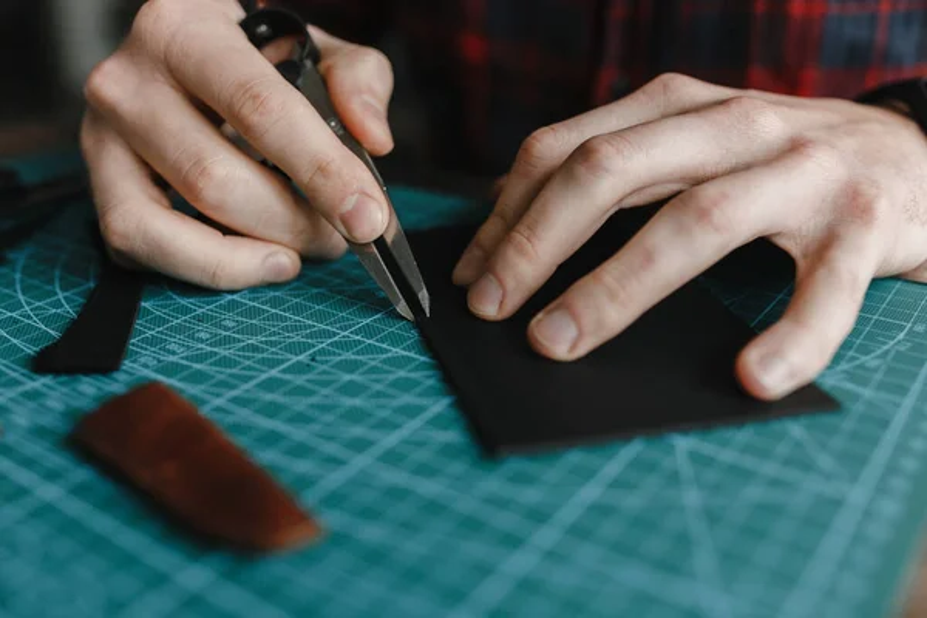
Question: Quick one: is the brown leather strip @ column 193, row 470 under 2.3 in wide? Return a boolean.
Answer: true

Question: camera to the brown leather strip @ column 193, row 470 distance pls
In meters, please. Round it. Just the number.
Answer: 0.34

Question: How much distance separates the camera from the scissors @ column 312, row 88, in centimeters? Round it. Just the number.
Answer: 47

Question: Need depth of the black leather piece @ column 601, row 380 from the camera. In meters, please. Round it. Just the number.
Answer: 0.39

